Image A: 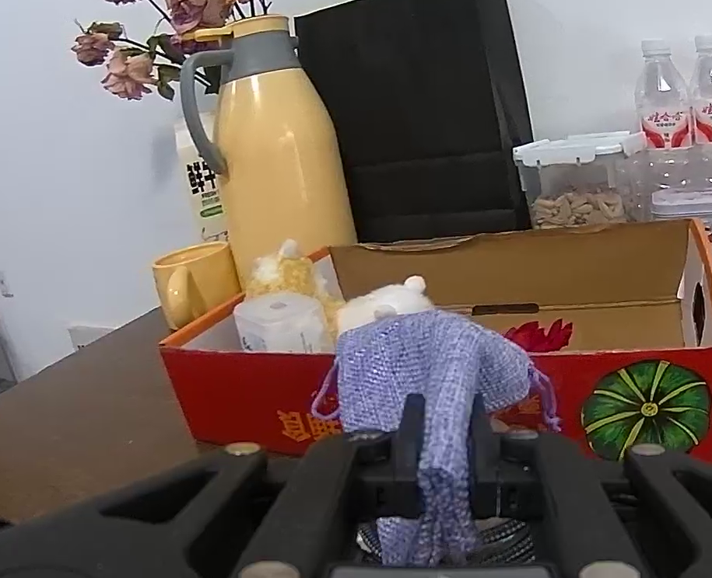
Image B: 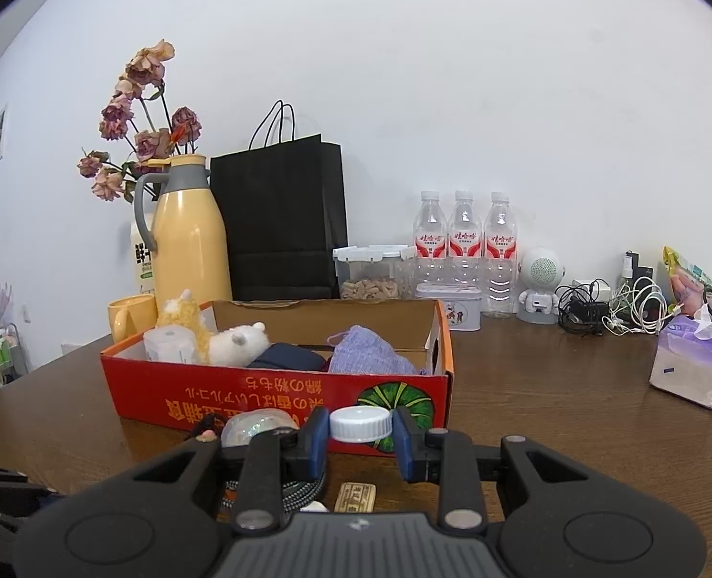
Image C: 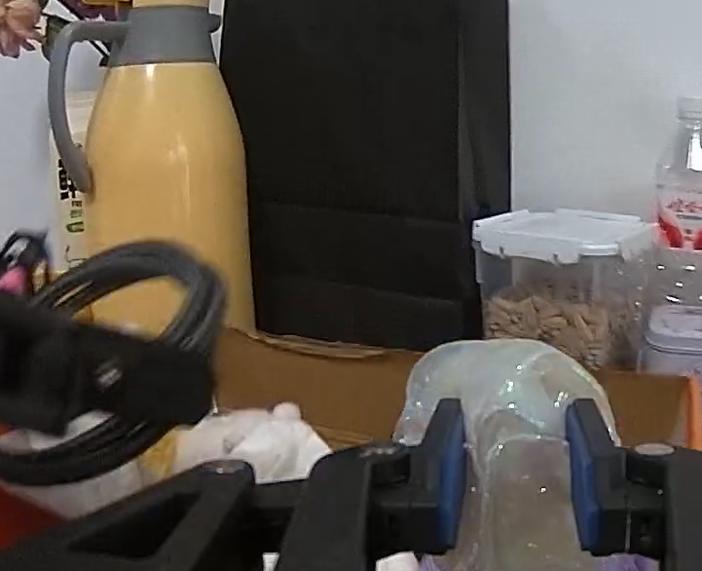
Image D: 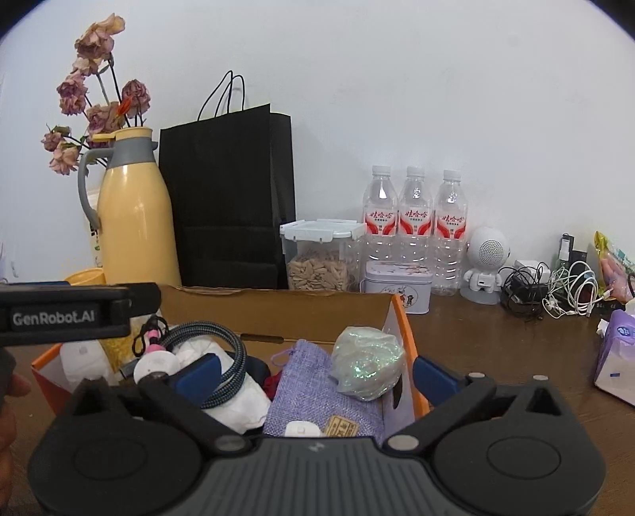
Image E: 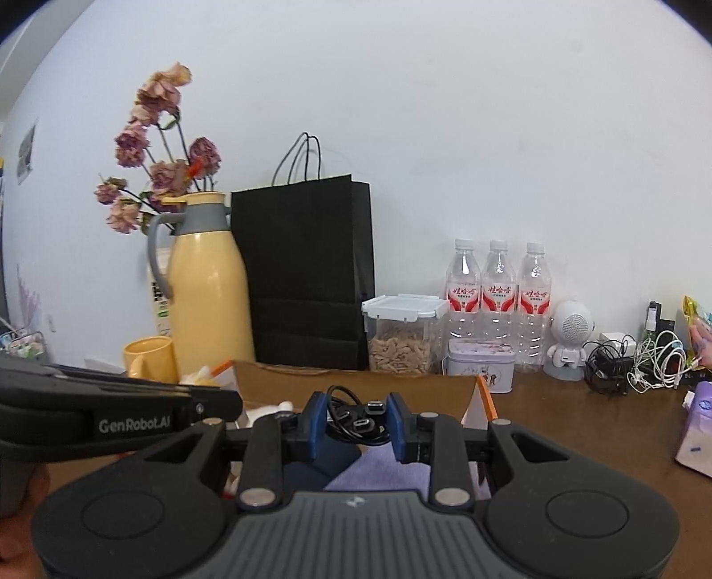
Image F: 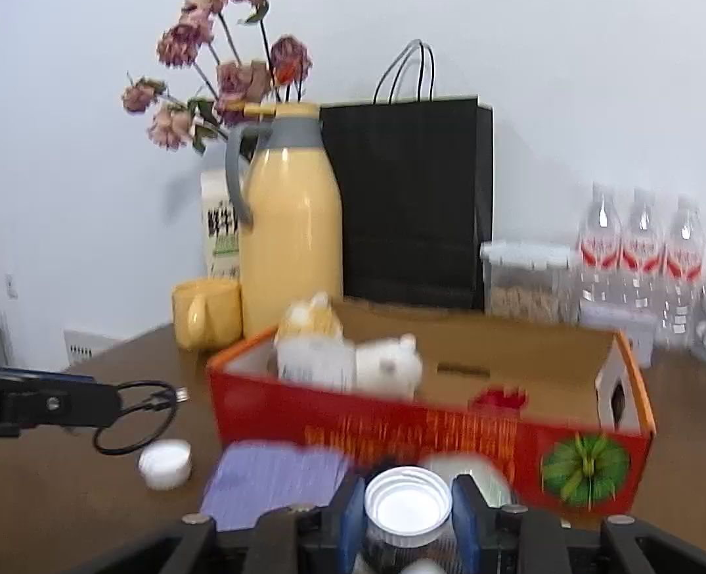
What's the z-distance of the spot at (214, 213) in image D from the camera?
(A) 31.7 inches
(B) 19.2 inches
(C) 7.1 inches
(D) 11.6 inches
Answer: (B) 19.2 inches
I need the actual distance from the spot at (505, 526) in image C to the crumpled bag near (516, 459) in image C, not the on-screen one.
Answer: 0.6 inches
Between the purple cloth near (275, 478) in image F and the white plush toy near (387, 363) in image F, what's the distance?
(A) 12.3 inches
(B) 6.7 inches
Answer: (B) 6.7 inches
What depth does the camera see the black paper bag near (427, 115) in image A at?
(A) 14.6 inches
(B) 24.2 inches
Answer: (B) 24.2 inches
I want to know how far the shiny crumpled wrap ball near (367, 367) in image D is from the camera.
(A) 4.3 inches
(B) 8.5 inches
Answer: (B) 8.5 inches
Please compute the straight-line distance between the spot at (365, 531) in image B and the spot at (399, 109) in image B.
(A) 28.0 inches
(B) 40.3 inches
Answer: (A) 28.0 inches
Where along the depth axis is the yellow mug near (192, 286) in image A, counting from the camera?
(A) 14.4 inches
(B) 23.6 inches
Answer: (B) 23.6 inches
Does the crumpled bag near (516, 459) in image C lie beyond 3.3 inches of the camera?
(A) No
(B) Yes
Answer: (B) Yes
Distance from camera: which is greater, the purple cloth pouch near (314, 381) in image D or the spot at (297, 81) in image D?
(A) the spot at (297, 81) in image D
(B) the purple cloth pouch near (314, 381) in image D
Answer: (A) the spot at (297, 81) in image D
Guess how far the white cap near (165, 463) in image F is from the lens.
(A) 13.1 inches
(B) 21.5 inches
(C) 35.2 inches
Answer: (A) 13.1 inches
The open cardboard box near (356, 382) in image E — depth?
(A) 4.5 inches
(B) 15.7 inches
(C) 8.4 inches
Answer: (B) 15.7 inches
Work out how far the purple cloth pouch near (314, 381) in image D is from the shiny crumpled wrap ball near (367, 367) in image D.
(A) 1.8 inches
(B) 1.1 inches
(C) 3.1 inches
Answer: (A) 1.8 inches
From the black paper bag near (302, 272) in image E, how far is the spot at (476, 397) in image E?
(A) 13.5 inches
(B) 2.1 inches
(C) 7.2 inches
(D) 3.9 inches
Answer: (A) 13.5 inches
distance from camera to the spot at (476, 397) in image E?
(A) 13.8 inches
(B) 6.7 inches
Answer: (A) 13.8 inches
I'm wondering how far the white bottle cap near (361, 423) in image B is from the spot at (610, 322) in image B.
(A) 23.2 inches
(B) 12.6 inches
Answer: (A) 23.2 inches
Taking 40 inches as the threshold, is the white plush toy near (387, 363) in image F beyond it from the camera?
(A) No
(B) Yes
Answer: (A) No
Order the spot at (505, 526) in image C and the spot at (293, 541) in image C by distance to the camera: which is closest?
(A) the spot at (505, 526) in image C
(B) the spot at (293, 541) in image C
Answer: (B) the spot at (293, 541) in image C
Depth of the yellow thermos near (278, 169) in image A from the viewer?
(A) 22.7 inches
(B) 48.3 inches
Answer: (A) 22.7 inches
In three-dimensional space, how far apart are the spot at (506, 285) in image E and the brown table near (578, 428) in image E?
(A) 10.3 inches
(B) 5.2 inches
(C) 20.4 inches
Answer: (A) 10.3 inches
